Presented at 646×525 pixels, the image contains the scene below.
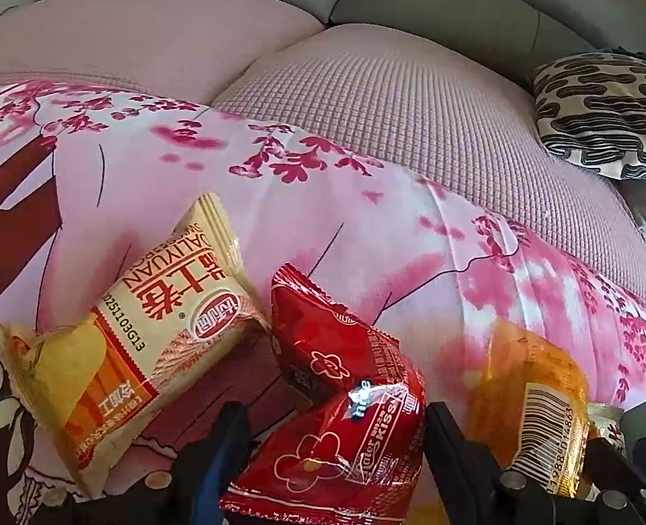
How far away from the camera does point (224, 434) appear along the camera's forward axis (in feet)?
0.287

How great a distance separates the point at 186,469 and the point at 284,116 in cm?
27.1

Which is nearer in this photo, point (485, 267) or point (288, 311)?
point (288, 311)

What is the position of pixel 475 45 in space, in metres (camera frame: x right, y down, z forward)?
(0.310, -0.470, 0.629)

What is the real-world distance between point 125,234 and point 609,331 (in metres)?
0.314

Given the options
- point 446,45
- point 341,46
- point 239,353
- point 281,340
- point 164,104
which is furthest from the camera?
point 446,45

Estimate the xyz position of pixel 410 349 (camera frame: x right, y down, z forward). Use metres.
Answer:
(0.039, 0.038, 0.158)

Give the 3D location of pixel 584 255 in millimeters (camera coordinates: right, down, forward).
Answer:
(239, -15, 276)

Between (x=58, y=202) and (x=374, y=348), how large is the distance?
164mm

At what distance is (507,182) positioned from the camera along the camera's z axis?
11.70 inches

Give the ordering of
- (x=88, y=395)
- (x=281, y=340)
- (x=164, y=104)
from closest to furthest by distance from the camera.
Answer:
(x=88, y=395) → (x=281, y=340) → (x=164, y=104)

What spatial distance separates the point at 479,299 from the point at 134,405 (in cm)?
17.4

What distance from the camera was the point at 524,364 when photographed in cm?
12.4

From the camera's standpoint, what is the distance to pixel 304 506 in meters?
0.086

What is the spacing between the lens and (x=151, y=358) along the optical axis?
91 millimetres

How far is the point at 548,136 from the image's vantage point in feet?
1.175

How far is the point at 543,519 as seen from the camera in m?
0.050

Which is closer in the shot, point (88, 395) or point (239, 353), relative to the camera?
point (88, 395)

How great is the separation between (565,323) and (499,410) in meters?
0.125

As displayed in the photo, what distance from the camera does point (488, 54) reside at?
630 millimetres

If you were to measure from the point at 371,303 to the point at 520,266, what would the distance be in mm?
122

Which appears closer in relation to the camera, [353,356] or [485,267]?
[353,356]

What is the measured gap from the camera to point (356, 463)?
89 millimetres
